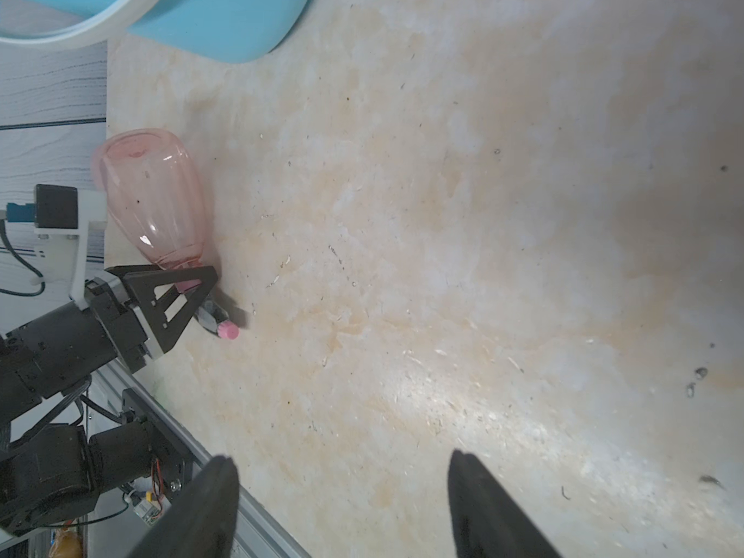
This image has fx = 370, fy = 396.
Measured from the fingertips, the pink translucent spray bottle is 28cm away.
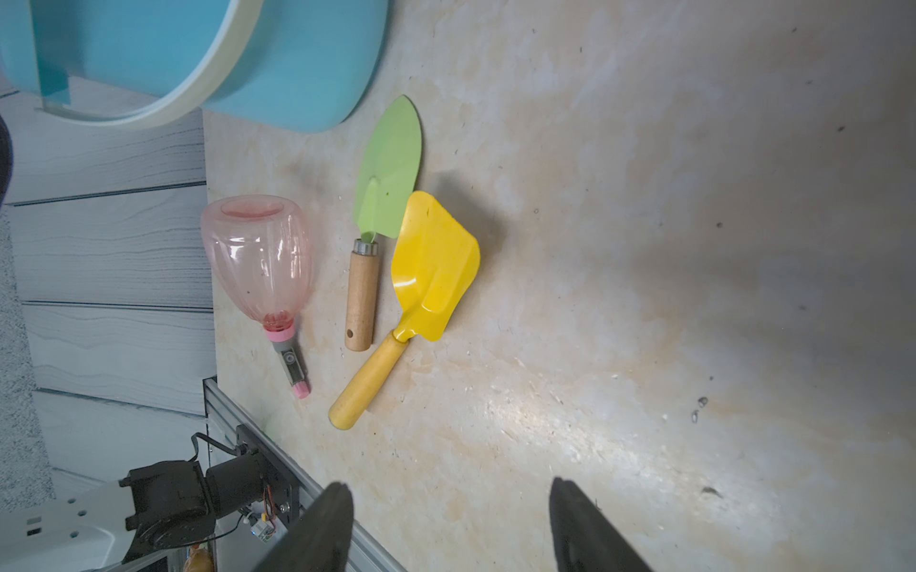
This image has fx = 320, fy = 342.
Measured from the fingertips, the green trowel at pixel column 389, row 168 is 21cm away.
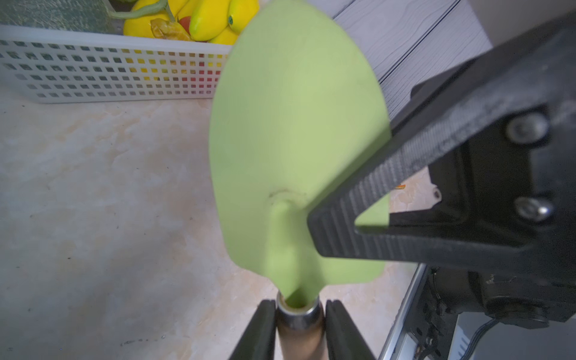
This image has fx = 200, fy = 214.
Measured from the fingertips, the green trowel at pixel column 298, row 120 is 8cm away.
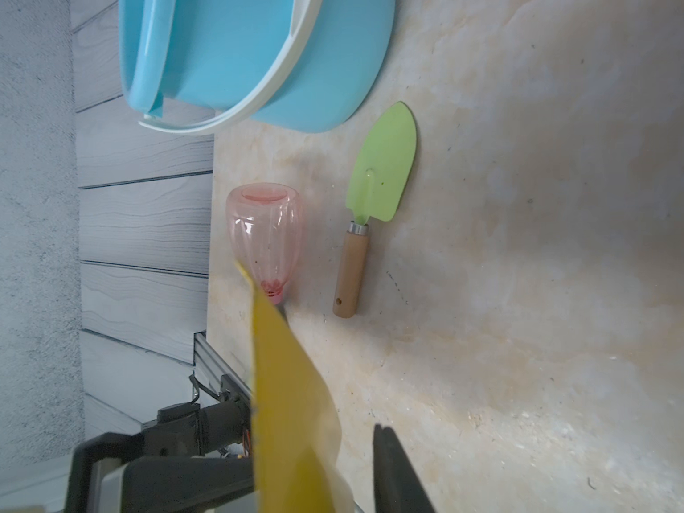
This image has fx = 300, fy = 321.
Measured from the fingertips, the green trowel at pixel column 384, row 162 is 21cm away.
